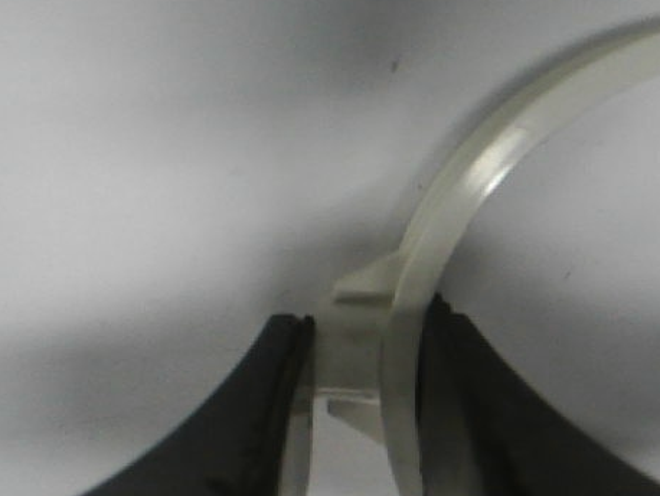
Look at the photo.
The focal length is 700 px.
If you measured from the camera, would pixel (226, 436) or pixel (425, 74) be closer?
Answer:
pixel (226, 436)
Give me the range from the camera to pixel (146, 67).
Answer:
about 124 mm
Depth to pixel (623, 110), please.
Answer:
about 130 mm
Please determine how far apart pixel (146, 67) and pixel (425, 74) are.
Answer:
about 50 mm
